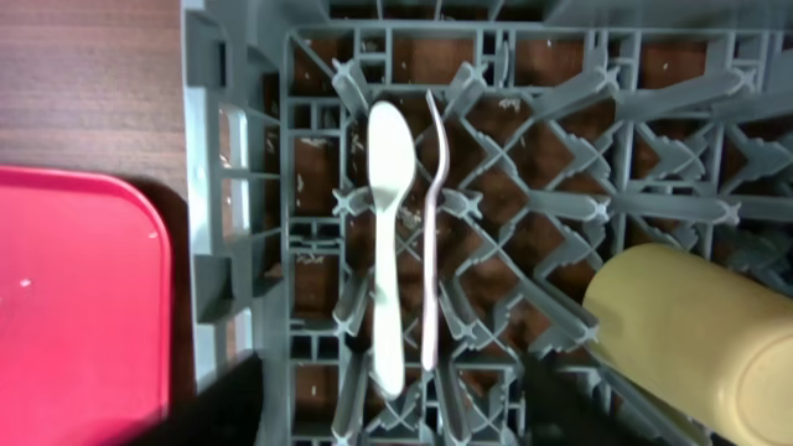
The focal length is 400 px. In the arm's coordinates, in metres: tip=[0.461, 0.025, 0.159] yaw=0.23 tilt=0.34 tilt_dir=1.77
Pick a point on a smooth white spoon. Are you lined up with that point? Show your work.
Smooth white spoon: at (392, 150)
Spot straight below the gripper: (390, 273)
Error right in the image ~ 0.000 m
Error up in the image ~ 0.061 m
Image right, in the arm's axes = (cos(yaw), sin(yaw)) = (cos(0.23), sin(0.23)) = (0.974, 0.228)
Image up, in the arm's axes = (-sin(yaw), cos(yaw)) = (-0.228, 0.974)
Move = error right * image right + error up * image up = 0.000 * (0.974, 0.228) + 0.061 * (-0.228, 0.974) = (-0.014, 0.059) m
New position = tip + move = (0.461, 0.025) + (-0.014, 0.059) = (0.447, 0.084) m
Length of the move = sqrt((-0.014)**2 + 0.059**2) = 0.061 m
Lined up (within 0.02 m)? 0.061 >= 0.02, so no
